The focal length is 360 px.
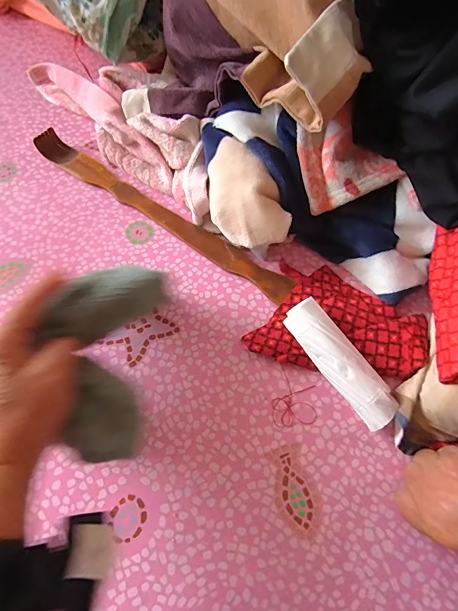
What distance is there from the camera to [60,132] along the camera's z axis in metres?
0.497

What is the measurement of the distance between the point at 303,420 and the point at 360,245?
19.7 centimetres

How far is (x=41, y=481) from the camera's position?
31.1 centimetres

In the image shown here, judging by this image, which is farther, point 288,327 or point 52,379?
point 288,327

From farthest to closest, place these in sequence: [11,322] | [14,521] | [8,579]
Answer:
[11,322]
[14,521]
[8,579]

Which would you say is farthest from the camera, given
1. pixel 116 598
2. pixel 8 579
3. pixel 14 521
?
pixel 116 598

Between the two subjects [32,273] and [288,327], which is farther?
[32,273]

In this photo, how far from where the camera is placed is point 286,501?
315 millimetres

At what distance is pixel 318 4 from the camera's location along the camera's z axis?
0.317m

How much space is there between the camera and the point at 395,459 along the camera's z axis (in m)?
0.337

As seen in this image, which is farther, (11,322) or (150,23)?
(150,23)

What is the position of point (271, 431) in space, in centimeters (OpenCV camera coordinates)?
(4.0, 11.9, 34.2)

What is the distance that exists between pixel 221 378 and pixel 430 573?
236 mm

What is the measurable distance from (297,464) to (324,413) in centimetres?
5.5

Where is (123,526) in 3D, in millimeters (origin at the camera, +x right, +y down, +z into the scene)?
(-87, 183, 300)

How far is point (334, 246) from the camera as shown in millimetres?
409

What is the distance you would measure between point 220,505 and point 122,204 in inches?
13.80

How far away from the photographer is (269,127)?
1.286 feet

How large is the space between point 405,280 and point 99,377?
1.035 ft

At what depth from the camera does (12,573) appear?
0.188m

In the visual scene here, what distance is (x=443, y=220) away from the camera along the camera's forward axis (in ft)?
1.173

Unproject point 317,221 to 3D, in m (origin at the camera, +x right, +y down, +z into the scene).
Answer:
(0.097, -0.092, 0.399)

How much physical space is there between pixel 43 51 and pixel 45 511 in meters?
0.645
